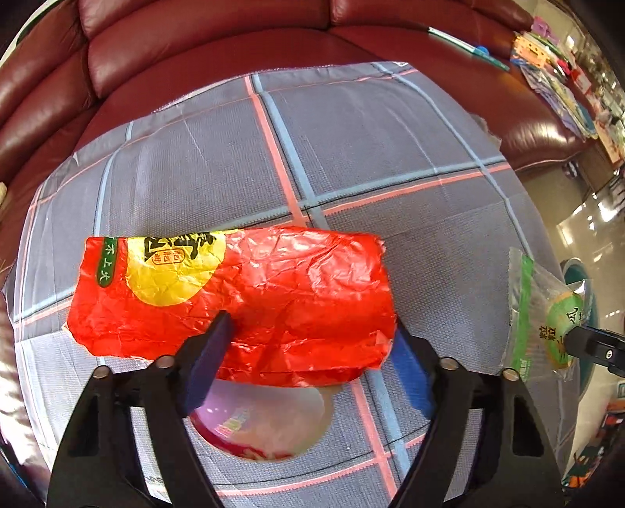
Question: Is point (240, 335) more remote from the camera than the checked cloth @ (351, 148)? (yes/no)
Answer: no

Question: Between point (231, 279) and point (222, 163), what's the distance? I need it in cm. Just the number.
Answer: 9.1

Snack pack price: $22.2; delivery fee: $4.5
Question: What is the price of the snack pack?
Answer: $22.2

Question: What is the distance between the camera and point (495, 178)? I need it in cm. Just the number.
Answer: 15.5

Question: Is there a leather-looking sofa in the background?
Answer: Yes, there is.

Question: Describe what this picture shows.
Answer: A gripper reaches toward a shiny packet and a round dish on a cloth-covered surface, with a sofa behind and a small clear wrapper off to the side.

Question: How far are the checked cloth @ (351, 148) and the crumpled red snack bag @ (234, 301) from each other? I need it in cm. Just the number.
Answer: 13.2

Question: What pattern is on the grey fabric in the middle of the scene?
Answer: Plaid

